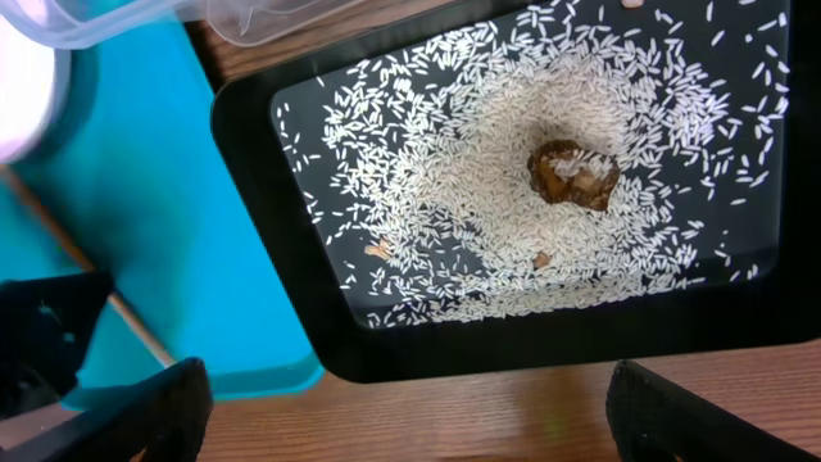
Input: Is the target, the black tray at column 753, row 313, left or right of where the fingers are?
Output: Right.
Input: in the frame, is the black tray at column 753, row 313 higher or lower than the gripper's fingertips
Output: Higher.
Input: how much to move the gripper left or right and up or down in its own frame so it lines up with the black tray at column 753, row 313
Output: Right 7.2 inches / down 2.4 inches.
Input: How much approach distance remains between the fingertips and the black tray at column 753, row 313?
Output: 4.3 inches.
